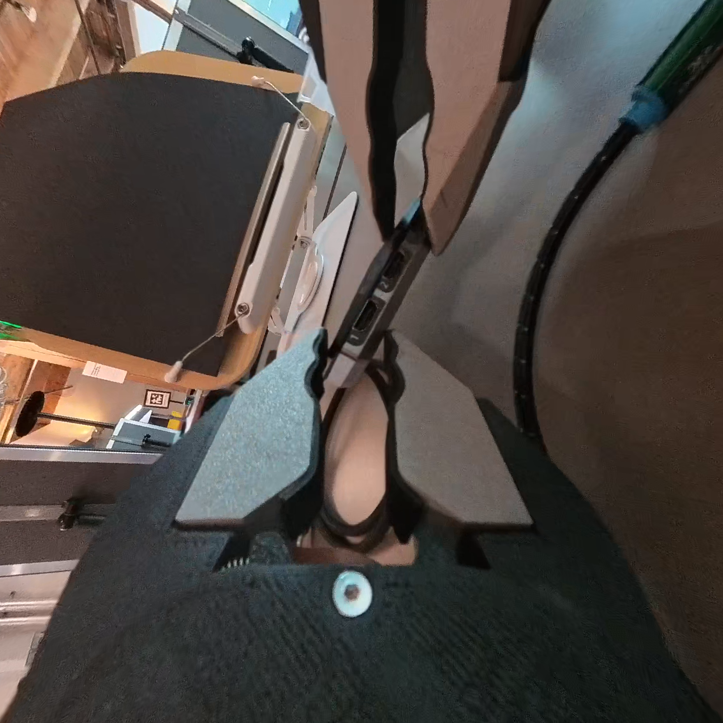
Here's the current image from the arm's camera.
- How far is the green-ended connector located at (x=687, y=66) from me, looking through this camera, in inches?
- about 4 inches
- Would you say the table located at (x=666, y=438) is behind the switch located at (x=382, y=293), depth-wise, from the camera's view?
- no
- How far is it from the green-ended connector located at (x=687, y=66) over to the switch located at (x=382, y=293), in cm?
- about 12 centimeters
